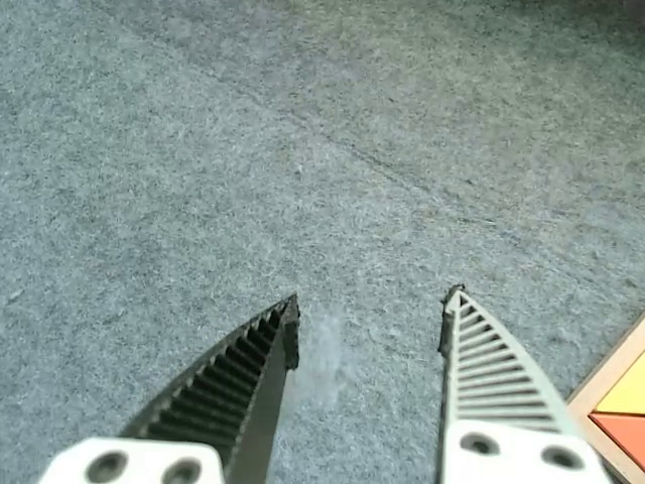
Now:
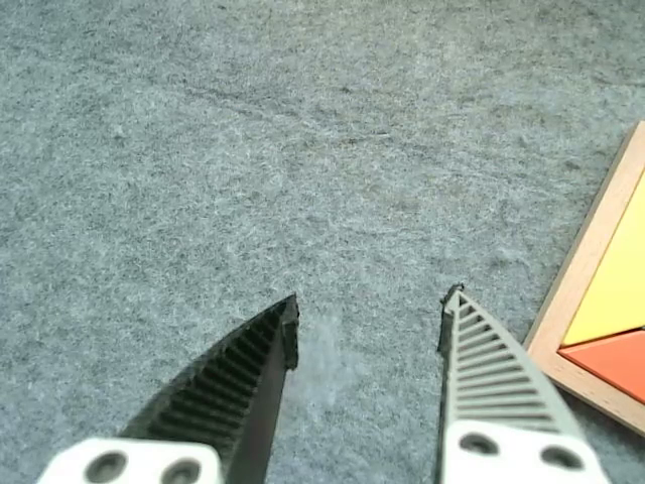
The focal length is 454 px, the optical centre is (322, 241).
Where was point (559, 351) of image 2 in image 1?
[590, 415]
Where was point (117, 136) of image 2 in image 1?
[296, 172]
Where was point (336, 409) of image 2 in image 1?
[410, 410]
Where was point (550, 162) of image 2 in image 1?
[614, 276]
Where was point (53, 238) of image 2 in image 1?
[236, 231]
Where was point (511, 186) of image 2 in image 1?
[579, 285]
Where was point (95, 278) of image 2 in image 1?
[259, 267]
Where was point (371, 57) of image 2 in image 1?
[492, 163]
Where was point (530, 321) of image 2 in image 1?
[572, 388]
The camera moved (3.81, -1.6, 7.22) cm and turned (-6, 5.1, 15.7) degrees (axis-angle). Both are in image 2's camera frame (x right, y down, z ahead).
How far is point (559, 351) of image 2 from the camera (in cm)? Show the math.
In image 1: (590, 415)
Lens distortion: small
With the camera's turn undone = (590, 415) rotated by (6, -5.1, -15.7) degrees = (560, 289)
Parallax in y = 289 − 351 = -62 px
Pixels from centre = 289 − 241 = 48 px
Depth = (focal length × move down − pixels from centre × move ahead) / parallax = (454 × (-1.6) − 48 × 7.22) / (-62) = (-726.4 − 346.56) / (-62) = -1072.96 / (-62) = 17.3 cm
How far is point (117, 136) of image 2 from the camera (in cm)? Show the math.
In image 1: (296, 172)
Lens distortion: small
With the camera's turn undone = (296, 172) rotated by (6, -5.1, -15.7) degrees = (230, 138)
Parallax in x = 230 − 117 = 113 px
Pixels from centre = 230 − 322 = -92 px
Depth = (focal length × move right − pixels from centre × move ahead) / parallax = (454 × 3.81 − (-92) × 7.22) / 113 = (1729.74 − (-664.24)) / 113 = 2393.98 / 113 = 21.2 cm
